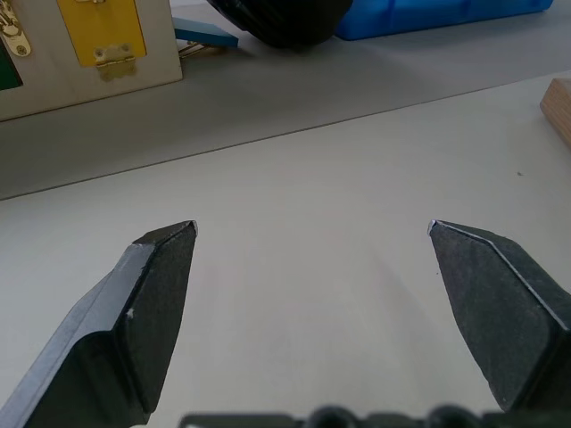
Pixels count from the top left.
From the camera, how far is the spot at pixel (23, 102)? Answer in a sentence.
The distance between the camera and the spot at pixel (23, 102) comes out to 22.7 centimeters.
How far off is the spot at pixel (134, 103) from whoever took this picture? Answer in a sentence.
The distance between the camera and the spot at pixel (134, 103) comes out to 25.1 centimeters.
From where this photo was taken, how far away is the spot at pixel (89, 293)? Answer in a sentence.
The estimated depth of the spot at pixel (89, 293) from the camera is 6.6 centimeters.
